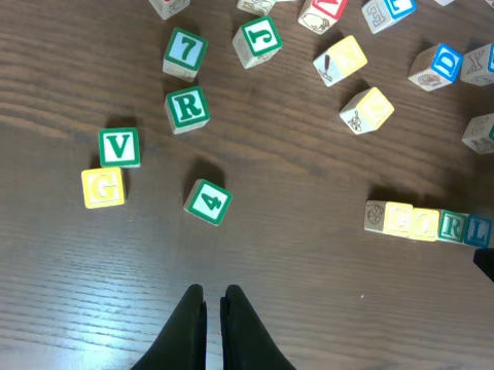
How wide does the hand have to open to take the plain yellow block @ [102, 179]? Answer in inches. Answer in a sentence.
Measured across, the plain yellow block @ [102, 179] comes to 1.2 inches.
